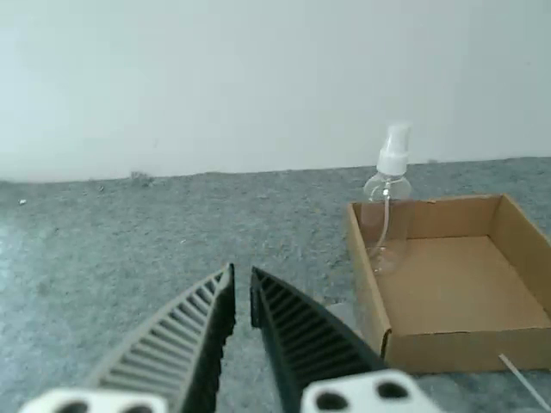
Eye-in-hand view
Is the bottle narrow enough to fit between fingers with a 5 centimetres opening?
Yes.
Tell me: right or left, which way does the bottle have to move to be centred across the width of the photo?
Left.
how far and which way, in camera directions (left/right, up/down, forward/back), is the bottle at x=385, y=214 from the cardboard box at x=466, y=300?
Left by 7.1 centimetres, up by 7.5 centimetres, back by 0.1 centimetres.
